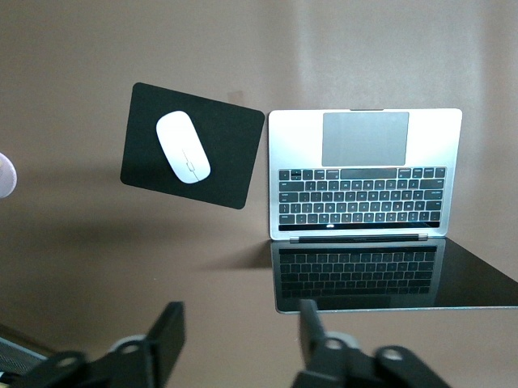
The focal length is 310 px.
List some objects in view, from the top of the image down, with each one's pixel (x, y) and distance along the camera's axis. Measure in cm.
- black mouse pad: [230, 134]; 48.9 cm
- white computer mouse: [180, 144]; 47.5 cm
- silver laptop: [388, 175]; 50.4 cm
- white round object: [8, 175]; 48.8 cm

